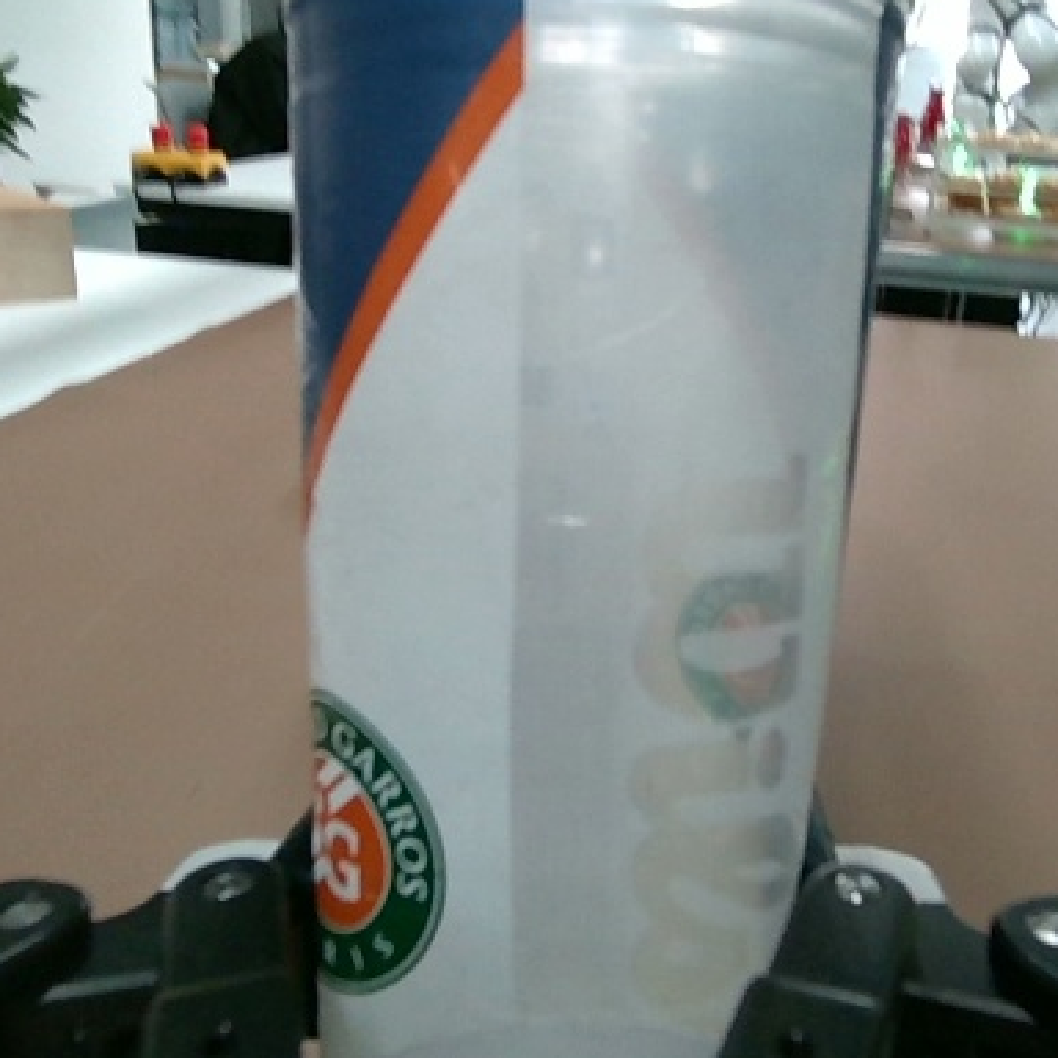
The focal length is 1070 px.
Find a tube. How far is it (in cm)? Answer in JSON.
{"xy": [585, 447], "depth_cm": 9.6}
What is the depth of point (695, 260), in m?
0.10
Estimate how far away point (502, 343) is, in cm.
9.5
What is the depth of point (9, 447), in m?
0.65
